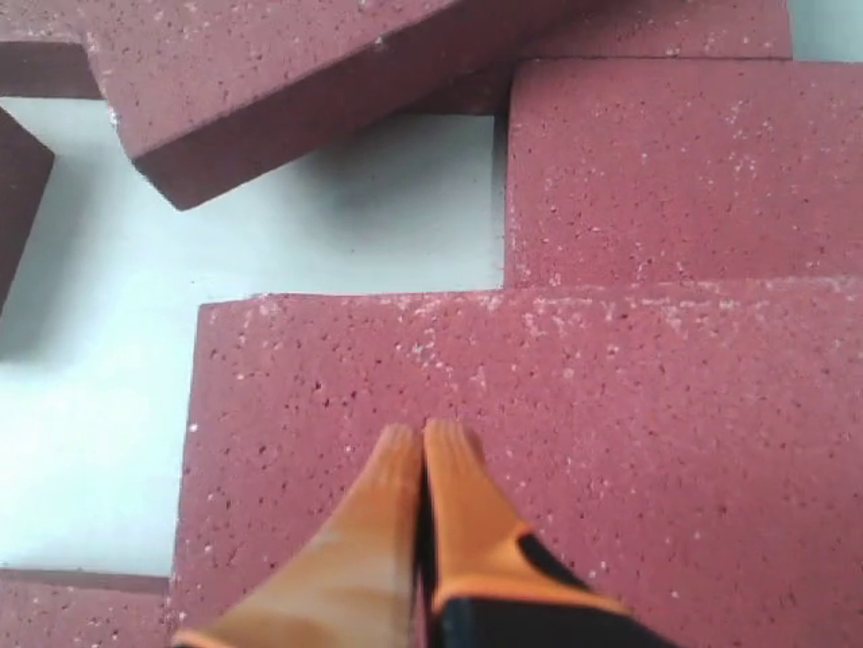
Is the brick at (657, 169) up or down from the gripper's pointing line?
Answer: up
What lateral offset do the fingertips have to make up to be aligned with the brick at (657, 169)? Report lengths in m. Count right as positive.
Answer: 0.101
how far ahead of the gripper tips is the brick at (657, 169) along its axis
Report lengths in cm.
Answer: 18.8
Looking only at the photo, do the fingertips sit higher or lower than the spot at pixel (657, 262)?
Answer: lower
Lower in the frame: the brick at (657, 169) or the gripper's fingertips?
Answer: the gripper's fingertips
